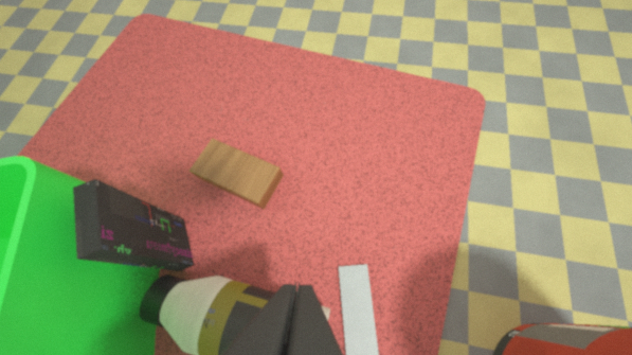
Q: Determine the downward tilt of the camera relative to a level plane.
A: 67 degrees
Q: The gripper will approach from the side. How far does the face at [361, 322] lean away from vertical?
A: 90 degrees
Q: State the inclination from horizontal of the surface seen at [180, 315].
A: 23 degrees
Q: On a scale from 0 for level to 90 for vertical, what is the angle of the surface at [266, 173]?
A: 0 degrees
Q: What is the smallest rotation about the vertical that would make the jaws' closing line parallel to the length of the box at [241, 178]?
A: 25 degrees
